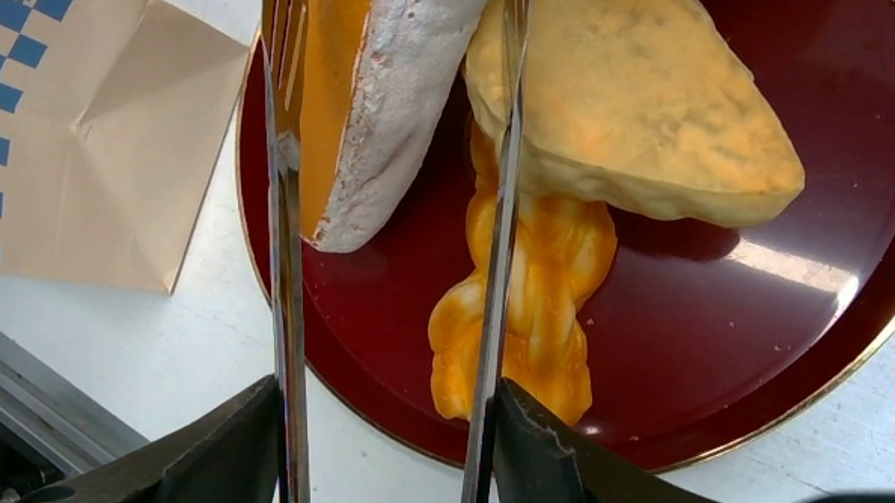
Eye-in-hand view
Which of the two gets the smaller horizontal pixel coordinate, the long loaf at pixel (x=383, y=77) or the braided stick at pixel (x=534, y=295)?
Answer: the long loaf
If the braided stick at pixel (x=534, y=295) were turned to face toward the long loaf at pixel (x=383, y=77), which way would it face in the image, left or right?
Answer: left
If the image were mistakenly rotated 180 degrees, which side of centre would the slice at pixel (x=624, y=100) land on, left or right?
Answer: left
